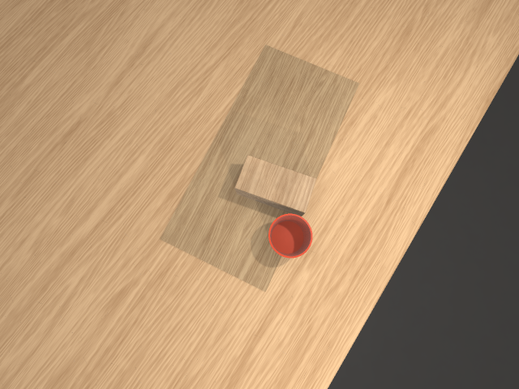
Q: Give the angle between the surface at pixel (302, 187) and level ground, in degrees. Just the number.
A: 0
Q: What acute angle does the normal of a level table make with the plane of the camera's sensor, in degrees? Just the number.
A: 78
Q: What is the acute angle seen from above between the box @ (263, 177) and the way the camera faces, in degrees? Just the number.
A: 69
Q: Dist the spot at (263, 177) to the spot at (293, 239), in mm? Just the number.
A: 120
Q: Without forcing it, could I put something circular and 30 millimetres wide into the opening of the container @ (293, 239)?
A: yep
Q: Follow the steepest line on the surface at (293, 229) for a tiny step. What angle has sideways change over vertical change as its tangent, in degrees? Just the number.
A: 90
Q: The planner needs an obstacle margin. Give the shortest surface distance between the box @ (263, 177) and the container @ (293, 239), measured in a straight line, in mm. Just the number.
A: 7
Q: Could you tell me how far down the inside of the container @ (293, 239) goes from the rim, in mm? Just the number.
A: 47
